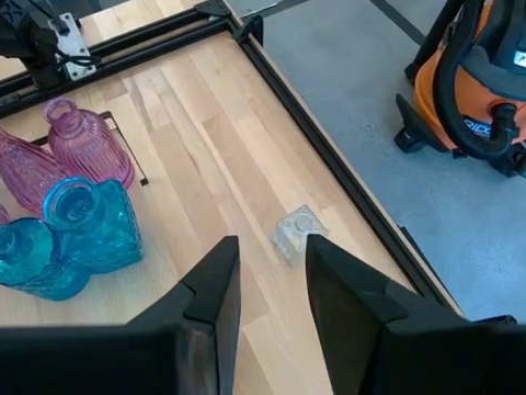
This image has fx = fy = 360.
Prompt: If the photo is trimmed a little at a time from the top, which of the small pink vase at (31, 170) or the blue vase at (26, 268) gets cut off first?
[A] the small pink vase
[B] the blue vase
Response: [A]

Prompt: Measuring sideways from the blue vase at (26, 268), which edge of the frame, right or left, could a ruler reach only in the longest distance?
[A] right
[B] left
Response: [A]

